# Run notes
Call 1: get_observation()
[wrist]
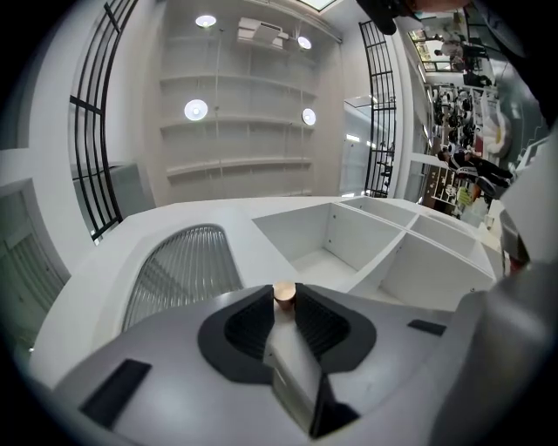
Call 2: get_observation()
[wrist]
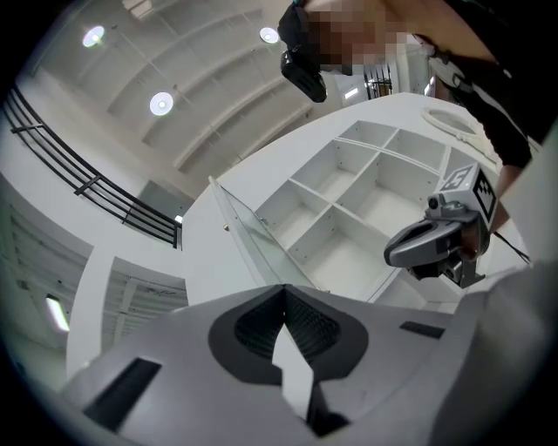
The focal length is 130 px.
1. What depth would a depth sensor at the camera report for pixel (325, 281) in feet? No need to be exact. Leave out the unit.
2
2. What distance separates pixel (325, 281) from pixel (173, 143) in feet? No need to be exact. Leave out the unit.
16
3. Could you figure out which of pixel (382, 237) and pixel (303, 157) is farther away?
pixel (303, 157)
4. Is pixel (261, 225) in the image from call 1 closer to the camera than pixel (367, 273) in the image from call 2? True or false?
True.
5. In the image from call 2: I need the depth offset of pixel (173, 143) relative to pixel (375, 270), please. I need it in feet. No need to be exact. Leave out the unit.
8
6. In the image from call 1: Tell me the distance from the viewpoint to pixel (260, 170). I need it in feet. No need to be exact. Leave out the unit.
14
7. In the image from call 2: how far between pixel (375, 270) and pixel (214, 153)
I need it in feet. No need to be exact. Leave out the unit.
16
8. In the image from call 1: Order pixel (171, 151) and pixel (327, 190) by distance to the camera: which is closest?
pixel (171, 151)
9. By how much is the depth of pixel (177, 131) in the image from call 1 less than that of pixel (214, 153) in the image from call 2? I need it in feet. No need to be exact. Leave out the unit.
3
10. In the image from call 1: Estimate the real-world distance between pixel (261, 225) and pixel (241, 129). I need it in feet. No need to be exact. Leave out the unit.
14
